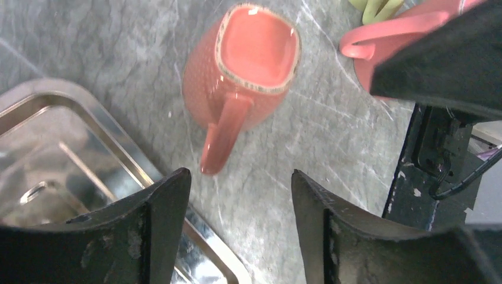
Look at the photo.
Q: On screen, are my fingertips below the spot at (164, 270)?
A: no
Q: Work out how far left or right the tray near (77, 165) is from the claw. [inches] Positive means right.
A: -5.2
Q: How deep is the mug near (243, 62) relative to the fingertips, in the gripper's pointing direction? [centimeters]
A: 4.2
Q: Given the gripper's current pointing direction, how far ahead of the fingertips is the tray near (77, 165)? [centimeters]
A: 3.3
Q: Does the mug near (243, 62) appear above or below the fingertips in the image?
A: above
